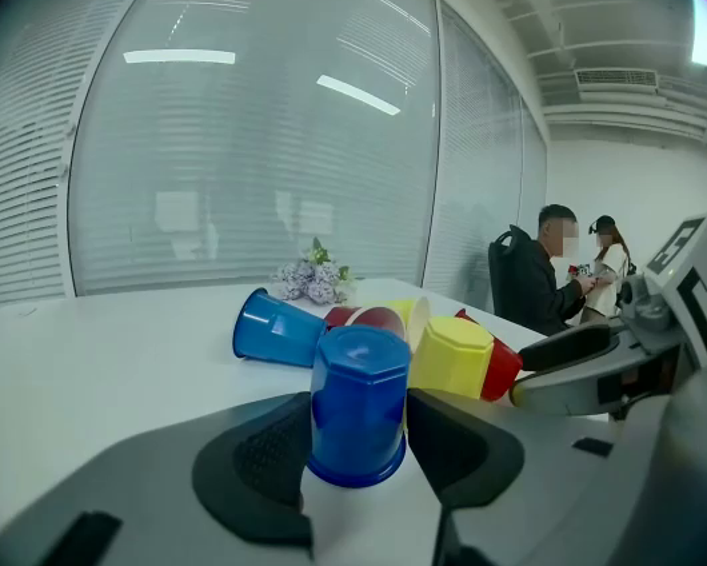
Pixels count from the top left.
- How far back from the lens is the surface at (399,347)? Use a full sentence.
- The depth of the surface at (399,347) is 9.7 centimetres.
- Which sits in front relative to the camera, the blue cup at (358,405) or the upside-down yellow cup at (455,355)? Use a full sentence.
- Of the blue cup at (358,405) and the upside-down yellow cup at (455,355), nearest the camera position is the blue cup.
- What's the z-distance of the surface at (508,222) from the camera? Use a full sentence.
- The photo places the surface at (508,222) at a depth of 119.0 centimetres.
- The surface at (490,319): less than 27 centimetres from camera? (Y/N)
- N
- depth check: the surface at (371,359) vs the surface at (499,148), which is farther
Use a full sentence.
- In terms of distance to the camera, between the surface at (371,359) and the surface at (499,148) the larger belongs to the surface at (499,148).
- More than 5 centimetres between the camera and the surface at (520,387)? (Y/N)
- Y
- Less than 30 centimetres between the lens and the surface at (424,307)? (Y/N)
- Y
